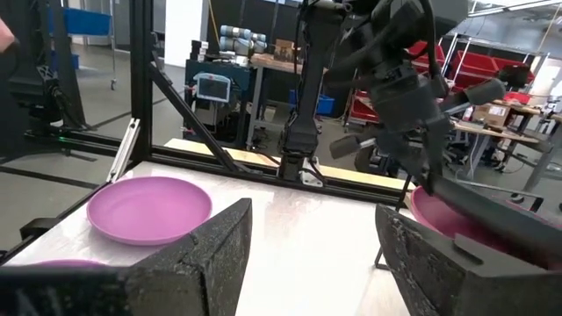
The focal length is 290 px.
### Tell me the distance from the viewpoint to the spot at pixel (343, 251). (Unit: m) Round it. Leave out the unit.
0.50

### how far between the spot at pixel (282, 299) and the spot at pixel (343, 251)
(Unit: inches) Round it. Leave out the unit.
6

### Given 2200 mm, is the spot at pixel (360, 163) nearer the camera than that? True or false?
False

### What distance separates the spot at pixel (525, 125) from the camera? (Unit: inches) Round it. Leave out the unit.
123

